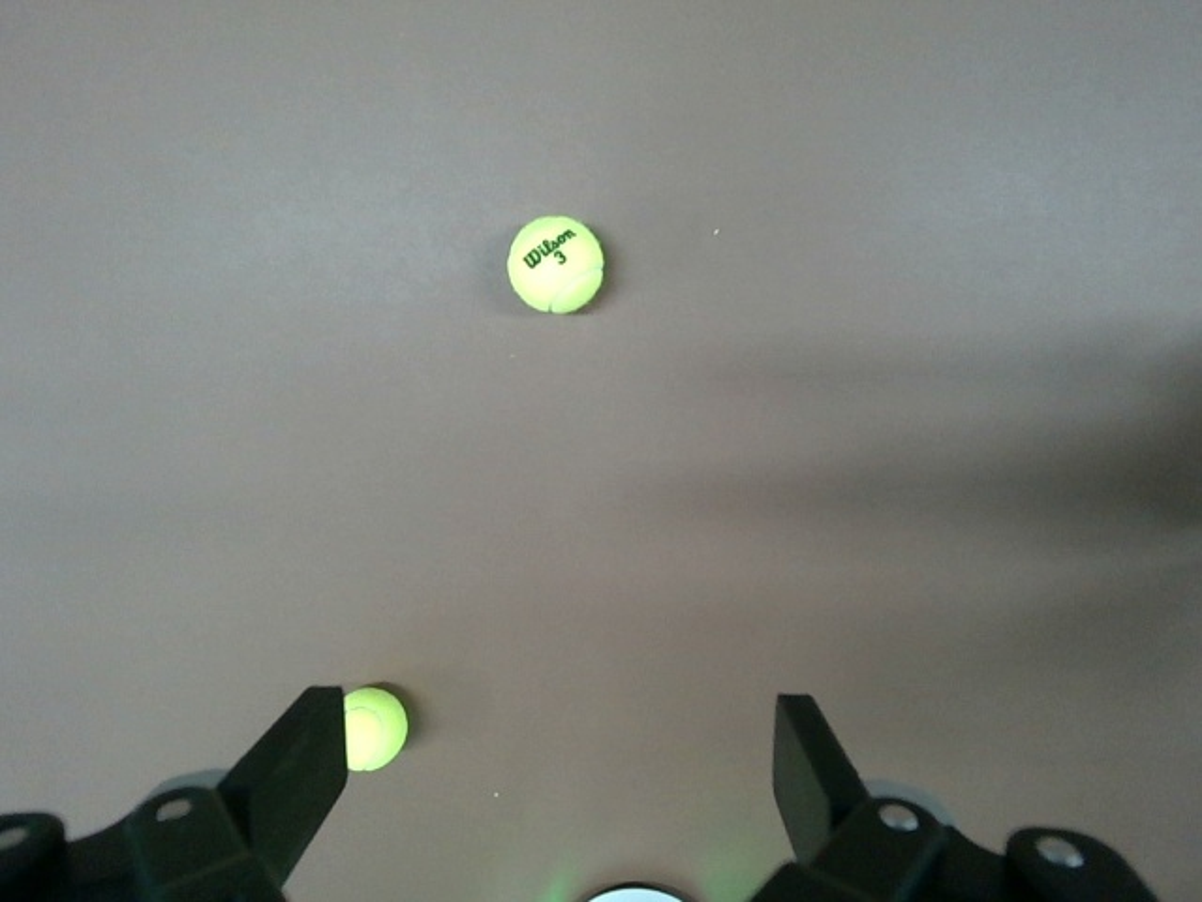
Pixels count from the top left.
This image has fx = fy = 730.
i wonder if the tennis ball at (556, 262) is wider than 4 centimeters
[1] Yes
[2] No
1

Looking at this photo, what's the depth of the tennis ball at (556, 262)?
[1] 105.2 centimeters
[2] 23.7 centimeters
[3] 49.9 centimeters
3

